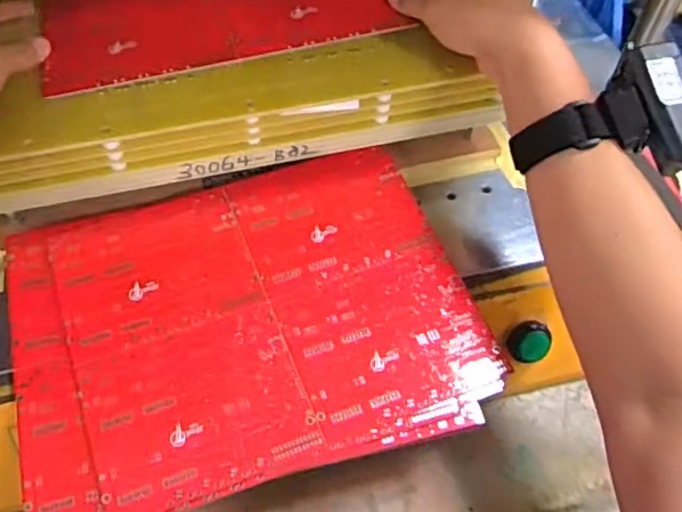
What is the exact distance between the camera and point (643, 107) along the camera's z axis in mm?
353

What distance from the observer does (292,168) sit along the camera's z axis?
19.07 inches

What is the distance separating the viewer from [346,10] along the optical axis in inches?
18.34

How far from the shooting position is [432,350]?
41.9 centimetres

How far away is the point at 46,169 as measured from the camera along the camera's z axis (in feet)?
1.377

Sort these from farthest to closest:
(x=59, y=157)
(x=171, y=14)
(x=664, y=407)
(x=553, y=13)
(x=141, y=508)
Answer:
(x=553, y=13) > (x=171, y=14) > (x=59, y=157) > (x=141, y=508) > (x=664, y=407)

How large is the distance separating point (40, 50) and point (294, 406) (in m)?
0.296

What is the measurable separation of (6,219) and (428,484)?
0.357 metres

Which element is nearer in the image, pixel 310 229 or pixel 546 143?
pixel 546 143

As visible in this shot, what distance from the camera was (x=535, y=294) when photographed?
18.30 inches

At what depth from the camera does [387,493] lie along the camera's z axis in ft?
1.489

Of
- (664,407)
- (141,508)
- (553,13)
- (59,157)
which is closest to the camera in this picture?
(664,407)

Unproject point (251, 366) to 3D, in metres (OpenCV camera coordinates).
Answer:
(-0.056, 0.070, 0.403)

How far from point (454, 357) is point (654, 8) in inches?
13.25

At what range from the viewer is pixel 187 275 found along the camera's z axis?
0.435 meters

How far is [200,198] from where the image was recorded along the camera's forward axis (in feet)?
1.533

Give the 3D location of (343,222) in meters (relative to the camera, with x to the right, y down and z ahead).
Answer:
(0.002, -0.024, 0.466)

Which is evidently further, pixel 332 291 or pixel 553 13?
pixel 553 13

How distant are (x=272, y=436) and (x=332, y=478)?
9.7 centimetres

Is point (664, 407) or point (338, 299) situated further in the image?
point (338, 299)

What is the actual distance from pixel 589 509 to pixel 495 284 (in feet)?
0.552

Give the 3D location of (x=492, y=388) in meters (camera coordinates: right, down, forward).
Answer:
(0.096, 0.084, 0.410)

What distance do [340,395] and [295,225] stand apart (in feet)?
0.423
